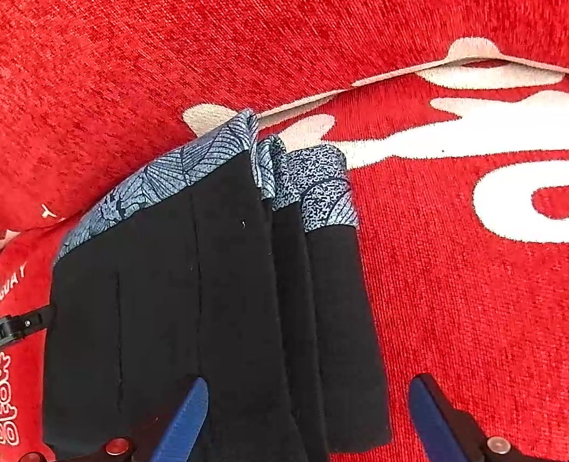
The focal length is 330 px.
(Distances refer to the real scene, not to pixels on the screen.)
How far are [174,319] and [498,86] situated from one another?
0.886ft

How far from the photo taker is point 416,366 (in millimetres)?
154

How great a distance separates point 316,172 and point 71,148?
223mm

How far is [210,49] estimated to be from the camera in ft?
0.596

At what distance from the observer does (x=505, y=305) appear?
0.477 feet

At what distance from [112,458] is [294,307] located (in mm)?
94

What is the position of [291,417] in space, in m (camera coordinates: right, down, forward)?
(0.002, 0.072, 0.114)

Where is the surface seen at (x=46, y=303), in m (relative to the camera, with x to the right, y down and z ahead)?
(-0.358, 0.086, 0.392)

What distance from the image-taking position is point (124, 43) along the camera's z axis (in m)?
0.167

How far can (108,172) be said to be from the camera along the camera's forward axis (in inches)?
11.11

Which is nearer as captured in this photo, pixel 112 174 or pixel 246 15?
pixel 246 15

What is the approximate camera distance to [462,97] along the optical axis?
0.206 m

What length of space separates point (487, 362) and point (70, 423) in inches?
11.20

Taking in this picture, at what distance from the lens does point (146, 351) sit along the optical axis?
16.5 centimetres

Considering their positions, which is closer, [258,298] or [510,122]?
[258,298]

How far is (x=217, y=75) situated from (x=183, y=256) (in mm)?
125

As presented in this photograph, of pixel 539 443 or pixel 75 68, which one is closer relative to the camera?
pixel 539 443

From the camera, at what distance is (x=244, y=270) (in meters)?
0.145

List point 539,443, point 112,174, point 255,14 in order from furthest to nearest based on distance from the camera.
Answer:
point 112,174 > point 255,14 > point 539,443

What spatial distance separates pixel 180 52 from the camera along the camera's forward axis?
0.181 meters

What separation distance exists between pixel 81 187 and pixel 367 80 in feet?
0.939

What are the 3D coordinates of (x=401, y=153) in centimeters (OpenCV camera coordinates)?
(7.6, -5.3, 20.6)

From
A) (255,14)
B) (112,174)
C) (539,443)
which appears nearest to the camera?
(539,443)
